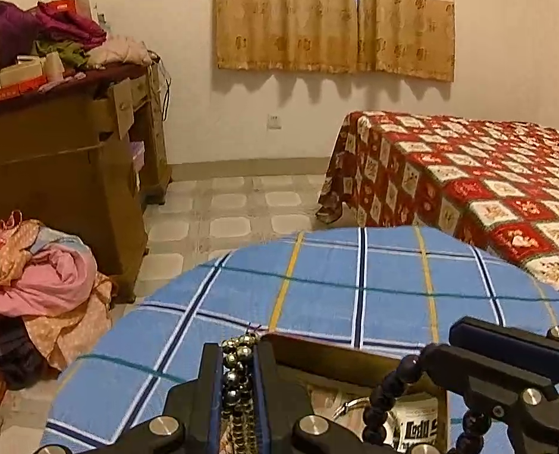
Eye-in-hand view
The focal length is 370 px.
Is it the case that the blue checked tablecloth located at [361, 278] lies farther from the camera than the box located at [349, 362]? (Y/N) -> Y
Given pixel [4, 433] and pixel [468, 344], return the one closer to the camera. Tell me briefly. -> pixel [468, 344]
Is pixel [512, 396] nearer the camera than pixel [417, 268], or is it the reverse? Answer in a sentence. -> The nearer one is pixel [512, 396].
